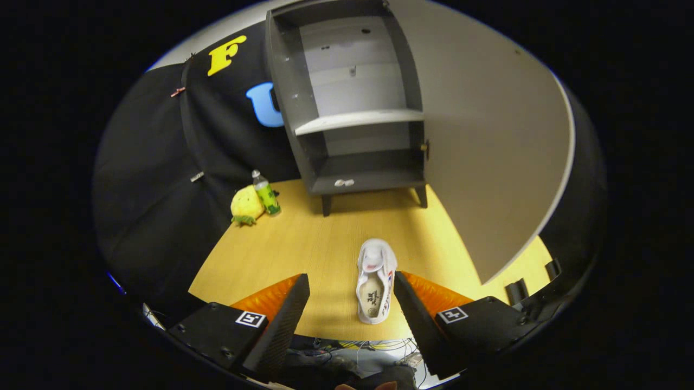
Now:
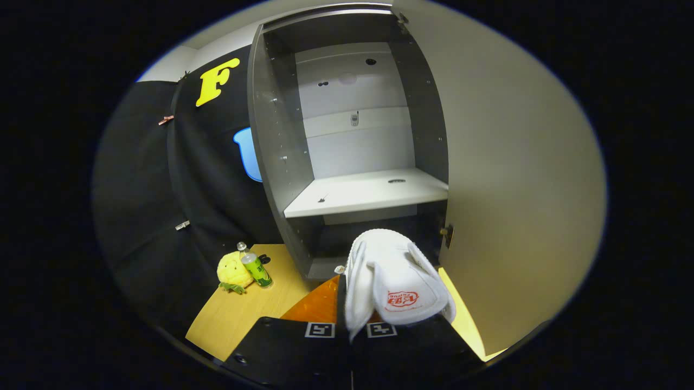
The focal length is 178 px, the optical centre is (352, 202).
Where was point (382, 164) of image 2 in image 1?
[376, 104]
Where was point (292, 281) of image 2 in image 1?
[298, 208]
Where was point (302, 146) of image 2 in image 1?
[309, 92]
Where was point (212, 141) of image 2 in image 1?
[226, 100]
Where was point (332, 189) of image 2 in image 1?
[333, 118]
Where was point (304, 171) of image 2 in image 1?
[310, 110]
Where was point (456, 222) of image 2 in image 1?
[432, 138]
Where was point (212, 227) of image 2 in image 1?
[225, 174]
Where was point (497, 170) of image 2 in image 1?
[446, 93]
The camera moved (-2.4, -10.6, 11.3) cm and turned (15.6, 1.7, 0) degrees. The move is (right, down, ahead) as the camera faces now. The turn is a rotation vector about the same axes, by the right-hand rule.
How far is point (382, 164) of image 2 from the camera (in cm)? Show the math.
In image 1: (376, 104)
Lens distortion: too large to triangulate
Depth by eye ≈ 55.4 cm
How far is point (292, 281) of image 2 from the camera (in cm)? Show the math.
In image 1: (298, 208)
Lens distortion: too large to triangulate
Depth by eye ≈ 51.1 cm
